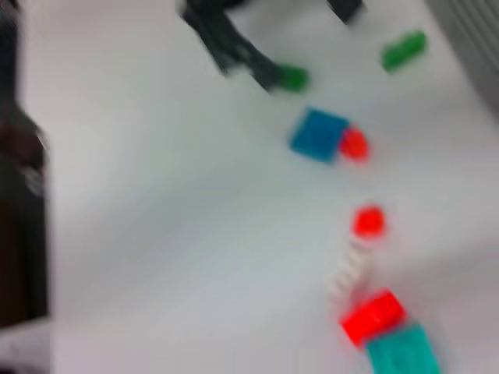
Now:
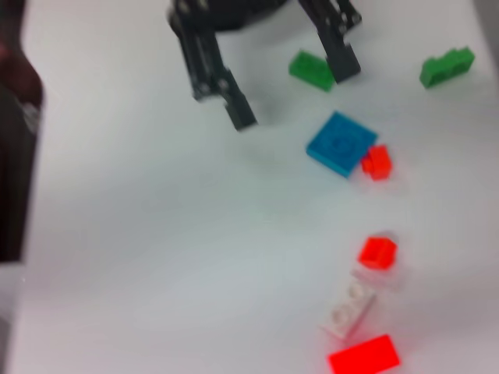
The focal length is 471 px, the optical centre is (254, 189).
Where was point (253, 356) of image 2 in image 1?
[272, 333]
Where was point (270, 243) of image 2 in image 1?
[272, 232]
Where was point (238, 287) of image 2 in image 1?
[249, 276]
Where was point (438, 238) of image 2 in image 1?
[420, 200]
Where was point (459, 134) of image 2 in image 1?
[423, 107]
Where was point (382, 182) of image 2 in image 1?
[361, 162]
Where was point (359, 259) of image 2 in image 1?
[352, 231]
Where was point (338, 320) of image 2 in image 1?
[341, 285]
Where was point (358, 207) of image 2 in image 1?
[344, 187]
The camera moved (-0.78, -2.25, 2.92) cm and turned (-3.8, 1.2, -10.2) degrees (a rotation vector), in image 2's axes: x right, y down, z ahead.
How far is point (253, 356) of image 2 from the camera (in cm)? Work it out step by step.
In image 1: (272, 333)
Lens distortion: small
Without the rotation = (272, 333) rotated by (3.8, -1.2, 10.2) degrees = (239, 300)
Parallax in y = 300 − 356 = -56 px
Pixels from centre = 300 − 189 = 111 px
Depth = (focal length × move down − pixels from centre × move ahead) / parallax = (471 × (-2.25) − 111 × 2.92) / (-56) = (-1059.75 − 324.12) / (-56) = -1383.87 / (-56) = 24.7 cm
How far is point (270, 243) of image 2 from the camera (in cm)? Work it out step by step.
In image 1: (272, 232)
Lens distortion: small
Without the rotation = (272, 232) rotated by (3.8, -1.2, 10.2) degrees = (257, 202)
Parallax in y = 202 − 243 = -41 px
Pixels from centre = 202 − 189 = 13 px
Depth = (focal length × move down − pixels from centre × move ahead) / parallax = (471 × (-2.25) − 13 × 2.92) / (-41) = (-1059.75 − 37.96) / (-41) = -1097.71 / (-41) = 26.8 cm
